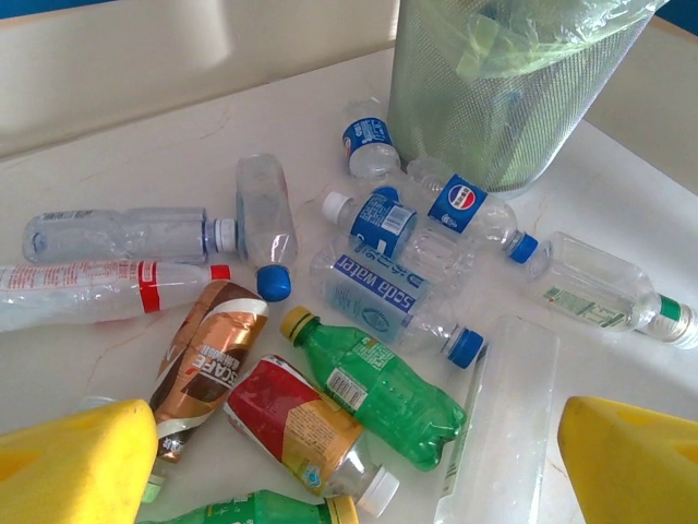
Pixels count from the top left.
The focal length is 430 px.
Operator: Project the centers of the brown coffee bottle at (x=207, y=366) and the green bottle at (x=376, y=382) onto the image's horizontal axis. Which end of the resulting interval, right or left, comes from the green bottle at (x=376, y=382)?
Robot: Right.
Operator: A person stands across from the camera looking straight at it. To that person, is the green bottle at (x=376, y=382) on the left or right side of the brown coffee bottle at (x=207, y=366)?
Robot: Left.
